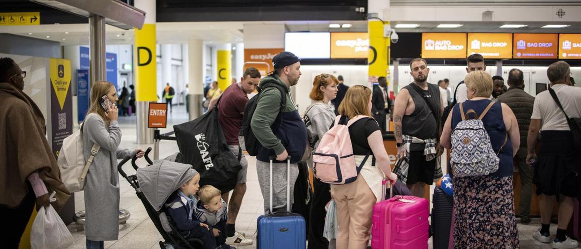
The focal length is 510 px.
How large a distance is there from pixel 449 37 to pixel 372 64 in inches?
98.1

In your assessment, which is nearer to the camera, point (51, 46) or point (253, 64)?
point (253, 64)

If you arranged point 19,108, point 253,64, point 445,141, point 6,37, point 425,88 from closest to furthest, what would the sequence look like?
point 19,108
point 445,141
point 425,88
point 253,64
point 6,37

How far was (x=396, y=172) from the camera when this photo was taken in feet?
14.8

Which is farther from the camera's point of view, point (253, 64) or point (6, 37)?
point (6, 37)

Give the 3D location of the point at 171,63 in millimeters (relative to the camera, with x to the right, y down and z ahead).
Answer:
(-7988, -4063, 34312)

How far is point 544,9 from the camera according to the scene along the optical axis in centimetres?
1221

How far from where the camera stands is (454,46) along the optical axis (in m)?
12.9

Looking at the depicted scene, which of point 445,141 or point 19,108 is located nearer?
point 19,108

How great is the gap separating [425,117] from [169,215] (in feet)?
7.54

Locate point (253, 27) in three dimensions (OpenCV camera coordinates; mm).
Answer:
(-947, -2481, 13102)

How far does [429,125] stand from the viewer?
437cm

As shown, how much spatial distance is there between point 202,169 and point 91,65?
5.92 ft

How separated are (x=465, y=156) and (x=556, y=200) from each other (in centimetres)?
205

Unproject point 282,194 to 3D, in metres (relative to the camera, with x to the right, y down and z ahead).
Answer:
(-0.06, 0.50, 3.66)

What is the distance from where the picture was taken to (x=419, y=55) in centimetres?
1280

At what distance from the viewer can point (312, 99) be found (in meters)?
4.42

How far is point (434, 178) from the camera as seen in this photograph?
464cm

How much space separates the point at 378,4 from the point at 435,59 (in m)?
2.71

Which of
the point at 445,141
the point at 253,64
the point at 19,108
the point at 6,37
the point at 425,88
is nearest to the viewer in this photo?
the point at 19,108

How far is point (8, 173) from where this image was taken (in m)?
3.12

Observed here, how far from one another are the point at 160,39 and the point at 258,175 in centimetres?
1617

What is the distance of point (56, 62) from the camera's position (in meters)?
5.05
